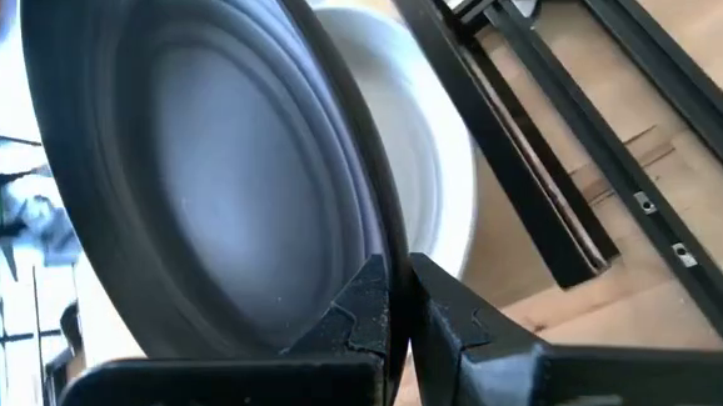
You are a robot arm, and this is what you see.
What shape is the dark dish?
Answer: Round, with a raised rim
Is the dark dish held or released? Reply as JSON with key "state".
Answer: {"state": "held"}
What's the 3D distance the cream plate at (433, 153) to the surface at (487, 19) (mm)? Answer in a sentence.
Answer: I'd say 202 millimeters.
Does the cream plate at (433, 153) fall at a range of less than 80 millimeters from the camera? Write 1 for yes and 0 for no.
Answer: 0
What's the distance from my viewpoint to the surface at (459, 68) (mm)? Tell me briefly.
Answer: About 159 millimeters from the camera.
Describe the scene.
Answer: A black gripper is holding a dark round dish by its rim, tilted up close to the camera. Behind it is a white round dish, along with black rails or bars over a light wooden surface. The left edge is very bright, with some blurry objects in the background.
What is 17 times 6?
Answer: 17 times 6 is 102.
